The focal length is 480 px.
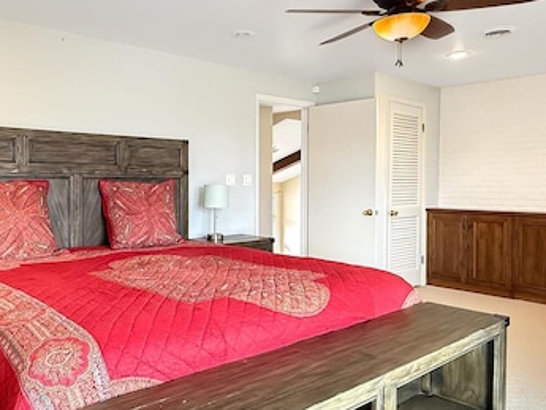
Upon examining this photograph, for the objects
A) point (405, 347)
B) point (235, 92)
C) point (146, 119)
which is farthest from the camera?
point (235, 92)

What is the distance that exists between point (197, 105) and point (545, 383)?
3.32 meters

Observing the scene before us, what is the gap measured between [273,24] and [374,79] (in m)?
1.95

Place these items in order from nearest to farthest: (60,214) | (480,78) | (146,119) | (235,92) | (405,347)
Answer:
(405,347)
(60,214)
(146,119)
(235,92)
(480,78)

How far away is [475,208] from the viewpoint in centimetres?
601

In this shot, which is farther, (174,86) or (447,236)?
(447,236)

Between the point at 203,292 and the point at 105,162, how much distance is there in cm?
203

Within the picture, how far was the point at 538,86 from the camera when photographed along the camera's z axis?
5571 millimetres

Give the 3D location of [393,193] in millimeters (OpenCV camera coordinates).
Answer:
(1251, -120, 5437)

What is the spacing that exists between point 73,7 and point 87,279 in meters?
1.88

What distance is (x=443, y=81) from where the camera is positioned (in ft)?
19.1

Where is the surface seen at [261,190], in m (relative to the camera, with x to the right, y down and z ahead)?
(-0.16, -0.17, 5.87)

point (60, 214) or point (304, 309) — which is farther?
point (60, 214)

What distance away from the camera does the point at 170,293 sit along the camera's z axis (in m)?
1.98

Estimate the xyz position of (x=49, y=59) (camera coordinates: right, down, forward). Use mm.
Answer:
(-1678, -1096, 3405)

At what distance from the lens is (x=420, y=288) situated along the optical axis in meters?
5.84

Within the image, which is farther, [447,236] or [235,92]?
[447,236]

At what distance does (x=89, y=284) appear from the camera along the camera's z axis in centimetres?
211

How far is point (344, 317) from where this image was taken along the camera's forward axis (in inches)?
87.0

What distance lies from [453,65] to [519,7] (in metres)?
1.60

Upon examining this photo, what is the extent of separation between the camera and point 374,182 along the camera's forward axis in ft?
17.0

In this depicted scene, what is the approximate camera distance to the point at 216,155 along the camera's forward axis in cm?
461

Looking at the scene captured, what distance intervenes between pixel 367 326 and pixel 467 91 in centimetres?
458
